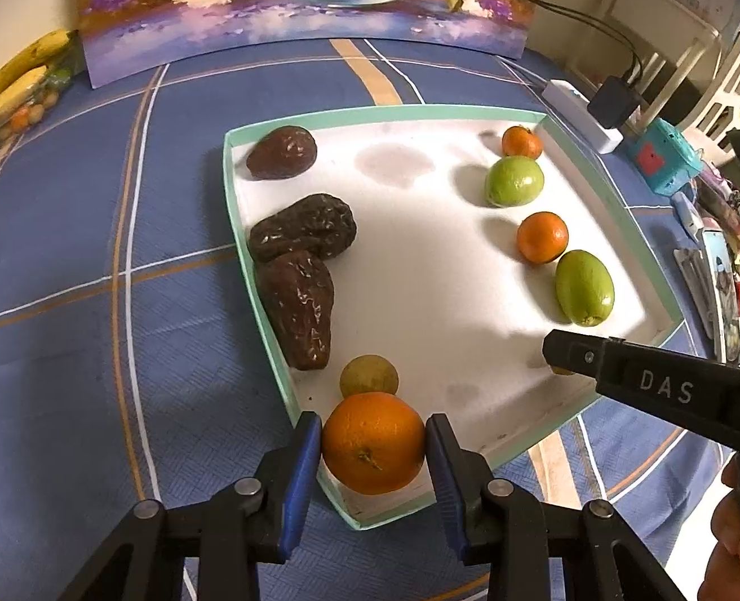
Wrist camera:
(1) For this image, determine the depth of pixel 121,190. Tell me briefly.
Solution: I'd say 0.191 metres.
(2) Compute the depth of pixel 382,436 in camera coordinates. Tell me briefly.
Solution: It's roughly 0.107 metres from the lens.
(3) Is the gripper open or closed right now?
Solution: It's partly open, with its jaws on either side of an orange.
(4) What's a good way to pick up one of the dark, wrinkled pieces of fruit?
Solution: Grip it lightly across its narrower sides so the wrinkled skin isn't crushed.
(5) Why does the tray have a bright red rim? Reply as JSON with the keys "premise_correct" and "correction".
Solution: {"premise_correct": false, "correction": "The tray's rim is pale green, not red."}
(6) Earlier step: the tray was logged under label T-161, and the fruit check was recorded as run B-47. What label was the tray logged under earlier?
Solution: Label T-161
